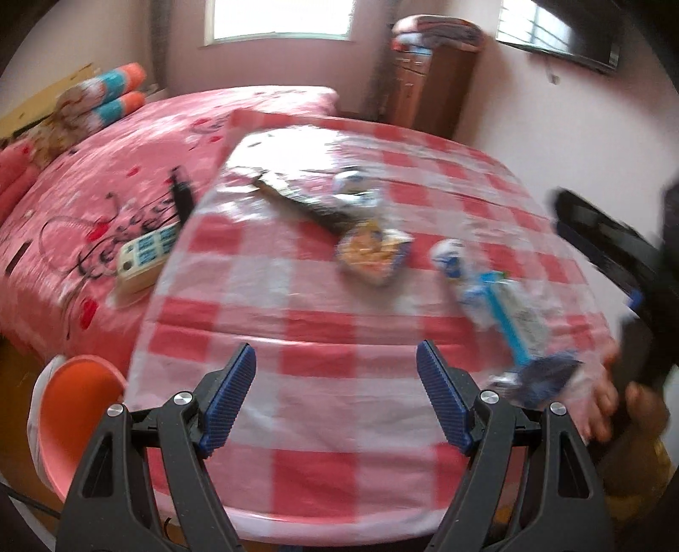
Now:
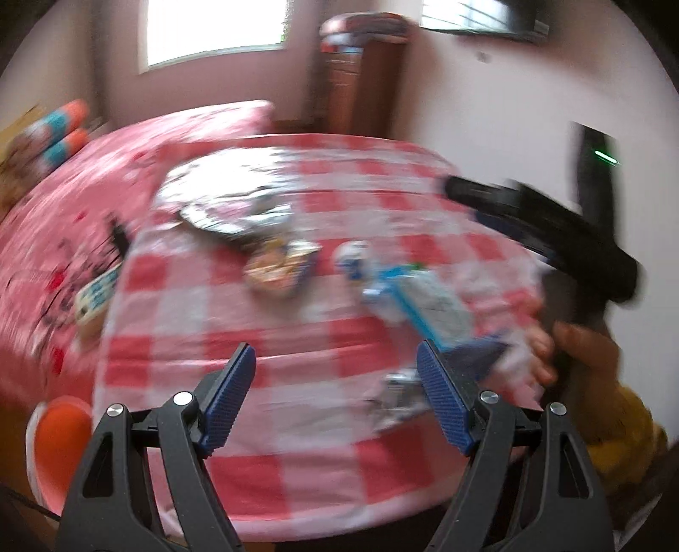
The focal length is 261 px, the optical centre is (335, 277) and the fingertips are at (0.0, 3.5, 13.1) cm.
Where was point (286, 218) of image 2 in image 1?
[377, 204]
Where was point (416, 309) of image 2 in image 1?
[508, 316]
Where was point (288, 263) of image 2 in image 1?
[383, 249]
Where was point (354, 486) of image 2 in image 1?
[425, 490]
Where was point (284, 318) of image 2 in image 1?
[375, 306]
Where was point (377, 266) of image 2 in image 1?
[471, 268]
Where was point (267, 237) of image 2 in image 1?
[360, 219]
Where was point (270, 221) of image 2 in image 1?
[363, 202]
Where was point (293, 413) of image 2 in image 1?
[378, 409]
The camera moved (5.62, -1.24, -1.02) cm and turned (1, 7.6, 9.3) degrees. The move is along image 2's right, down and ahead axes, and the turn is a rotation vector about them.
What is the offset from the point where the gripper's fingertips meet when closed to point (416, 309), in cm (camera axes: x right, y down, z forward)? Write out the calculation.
In image 1: (508, 316)
Lens distortion: too large to triangulate
Estimated depth ≈ 21.5 cm
Right of the camera ≈ 6.9 cm
Down from the camera ≈ 2.7 cm
From the fingertips = (right, down, depth) − fingertips = (6.9, 2.7, 21.5) − (0.0, 3.5, 13.1) = (6.9, -0.8, 8.4) cm
Would the fingertips close on that exact spot? no
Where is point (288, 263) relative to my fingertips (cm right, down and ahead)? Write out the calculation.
In image 1: (383, 249)
Lens distortion: small
With the camera's turn undone = (383, 249) rotated by (-1, -7.6, -9.3) degrees = (343, 249)
Shift in x = 343 − 288 = 55 px
Pixels from centre = 343 − 335 = 8 px
Depth = (focal length × move right − pixels from centre × move ahead) ÷ shift = (261 × 5.62 − 8 × (-1.02)) ÷ 55 = (1466.82 − (-8.16)) ÷ 55 = 1474.98 ÷ 55 = 26.8 cm
Right of the camera = (x − centre x) × depth ÷ focal length = (288 − 335) × 26.8 ÷ 261 = -4.8 cm
Down from the camera = (y − centre y) × depth ÷ focal length = (263 − 277) × 26.8 ÷ 261 = -1.4 cm
From the fingertips = (right, down, depth) − fingertips = (-4.8, -1.4, 26.8) − (0.0, 3.5, 13.1) = (-4.8, -4.9, 13.7) cm
Would the fingertips close on that exact spot? no
